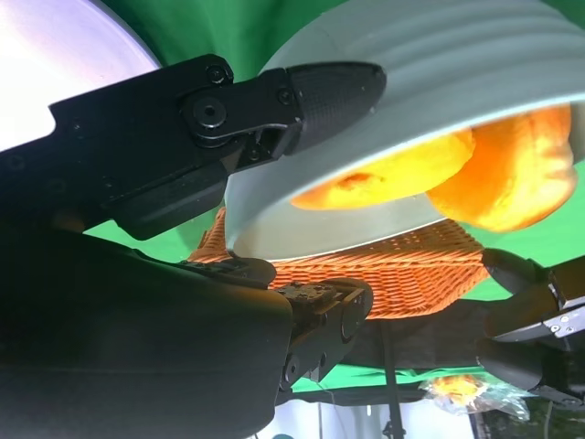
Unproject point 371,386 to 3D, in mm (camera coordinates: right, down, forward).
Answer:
(227, 511, 1077)

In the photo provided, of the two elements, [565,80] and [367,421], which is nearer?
[565,80]

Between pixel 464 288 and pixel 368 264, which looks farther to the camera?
pixel 464 288

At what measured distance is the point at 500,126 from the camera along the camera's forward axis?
0.150 metres

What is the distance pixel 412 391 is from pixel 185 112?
49.35 inches

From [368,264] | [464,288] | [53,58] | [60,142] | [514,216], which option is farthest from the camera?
[464,288]

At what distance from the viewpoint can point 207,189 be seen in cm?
7.9

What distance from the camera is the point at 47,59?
21.4cm

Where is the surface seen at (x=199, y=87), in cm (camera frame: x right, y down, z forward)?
(-2.2, -2.9, 7.9)

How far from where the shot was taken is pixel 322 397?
3.869ft

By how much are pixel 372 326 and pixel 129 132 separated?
3.007 feet

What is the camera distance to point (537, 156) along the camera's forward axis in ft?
0.486

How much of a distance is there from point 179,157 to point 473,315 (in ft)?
3.284

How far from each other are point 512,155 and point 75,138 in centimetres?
16.0

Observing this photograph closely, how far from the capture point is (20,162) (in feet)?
0.211

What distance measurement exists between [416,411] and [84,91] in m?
1.658

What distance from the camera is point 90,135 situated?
0.069 m

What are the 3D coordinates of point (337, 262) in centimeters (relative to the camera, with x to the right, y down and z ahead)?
(3.3, 3.6, 28.8)

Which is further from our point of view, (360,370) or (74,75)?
(360,370)

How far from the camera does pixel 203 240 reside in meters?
0.320

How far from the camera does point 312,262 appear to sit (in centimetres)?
28.4

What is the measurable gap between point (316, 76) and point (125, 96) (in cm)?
4.3

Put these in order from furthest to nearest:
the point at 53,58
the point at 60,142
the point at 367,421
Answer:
the point at 367,421
the point at 53,58
the point at 60,142
